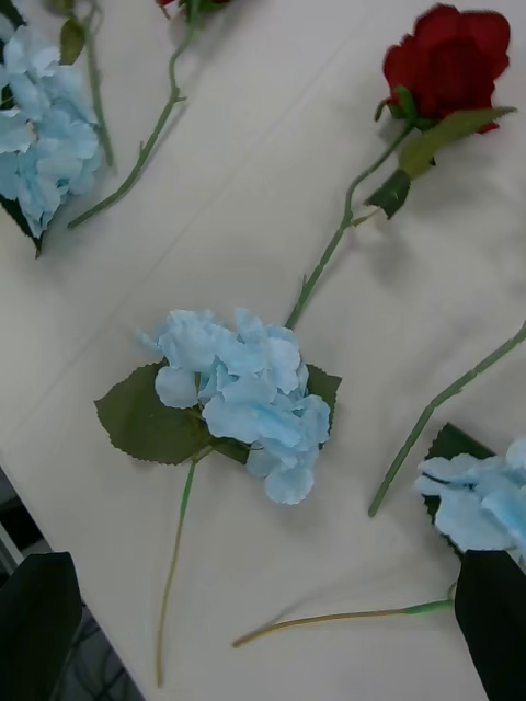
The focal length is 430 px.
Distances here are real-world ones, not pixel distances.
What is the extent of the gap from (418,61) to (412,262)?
0.128 m

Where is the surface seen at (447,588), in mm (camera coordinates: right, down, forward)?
(129, 161, 289)

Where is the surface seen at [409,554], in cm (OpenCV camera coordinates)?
(10.6, 14.2, 29.9)

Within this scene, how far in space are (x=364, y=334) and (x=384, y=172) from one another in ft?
0.419

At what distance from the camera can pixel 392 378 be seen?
1.033 feet

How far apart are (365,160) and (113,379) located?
0.287 metres

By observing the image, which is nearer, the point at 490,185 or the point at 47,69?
the point at 490,185

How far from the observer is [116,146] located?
16.66 inches

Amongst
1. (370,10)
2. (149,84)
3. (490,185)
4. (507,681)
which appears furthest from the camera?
(149,84)

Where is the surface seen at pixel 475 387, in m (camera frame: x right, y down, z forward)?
(0.150, 0.024, 0.296)

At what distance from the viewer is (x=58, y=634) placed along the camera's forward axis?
0.094 metres

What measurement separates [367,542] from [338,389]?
4.43 inches

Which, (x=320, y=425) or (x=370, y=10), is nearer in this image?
(x=320, y=425)

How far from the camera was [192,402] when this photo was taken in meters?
0.291

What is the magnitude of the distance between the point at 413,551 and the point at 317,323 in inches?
6.99

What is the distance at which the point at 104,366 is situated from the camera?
15.80 inches

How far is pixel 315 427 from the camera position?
0.280m

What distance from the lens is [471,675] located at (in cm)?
28.0

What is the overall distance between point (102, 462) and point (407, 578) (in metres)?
0.269

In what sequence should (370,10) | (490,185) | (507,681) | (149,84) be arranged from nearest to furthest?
(507,681) → (490,185) → (370,10) → (149,84)

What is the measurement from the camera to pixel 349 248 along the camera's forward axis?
1.101 feet

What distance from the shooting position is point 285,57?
14.59 inches

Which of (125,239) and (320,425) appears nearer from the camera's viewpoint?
(320,425)
